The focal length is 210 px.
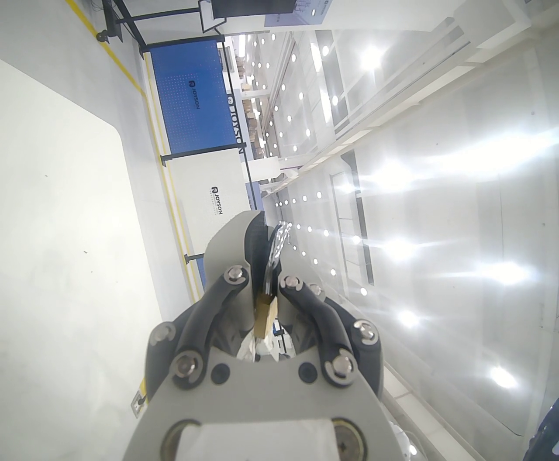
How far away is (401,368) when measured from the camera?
222.80 inches

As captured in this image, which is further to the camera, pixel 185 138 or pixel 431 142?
pixel 431 142

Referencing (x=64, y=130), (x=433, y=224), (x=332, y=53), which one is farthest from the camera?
(x=332, y=53)

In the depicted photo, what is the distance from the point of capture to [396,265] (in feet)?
16.736

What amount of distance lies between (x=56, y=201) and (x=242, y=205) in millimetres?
2761

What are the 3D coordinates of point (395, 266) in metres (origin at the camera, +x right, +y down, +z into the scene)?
(3.091, 0.892, 5.126)

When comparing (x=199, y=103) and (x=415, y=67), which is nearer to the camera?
(x=199, y=103)

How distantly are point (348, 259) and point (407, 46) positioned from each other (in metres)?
5.525

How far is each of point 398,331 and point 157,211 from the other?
6432 mm

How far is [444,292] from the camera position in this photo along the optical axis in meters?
4.047

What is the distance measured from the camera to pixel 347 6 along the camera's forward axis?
2.315 m

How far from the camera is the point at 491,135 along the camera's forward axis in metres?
2.715

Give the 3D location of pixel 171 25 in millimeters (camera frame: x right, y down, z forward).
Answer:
(-1242, -2524, 2391)

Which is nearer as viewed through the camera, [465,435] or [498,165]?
[498,165]

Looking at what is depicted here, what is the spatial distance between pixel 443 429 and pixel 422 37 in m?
8.252

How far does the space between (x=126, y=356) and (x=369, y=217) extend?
19.636 feet

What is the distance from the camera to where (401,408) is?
5.179 meters

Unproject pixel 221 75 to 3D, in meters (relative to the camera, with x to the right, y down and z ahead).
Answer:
(-0.692, -2.132, 2.802)

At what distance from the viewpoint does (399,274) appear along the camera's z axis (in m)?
5.091

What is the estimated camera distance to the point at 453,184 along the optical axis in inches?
134.94

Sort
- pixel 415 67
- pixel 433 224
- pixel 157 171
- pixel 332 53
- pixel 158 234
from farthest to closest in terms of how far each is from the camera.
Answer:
pixel 332 53, pixel 433 224, pixel 415 67, pixel 157 171, pixel 158 234

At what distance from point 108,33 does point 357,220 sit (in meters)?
6.116

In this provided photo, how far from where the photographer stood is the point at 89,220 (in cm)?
37.7
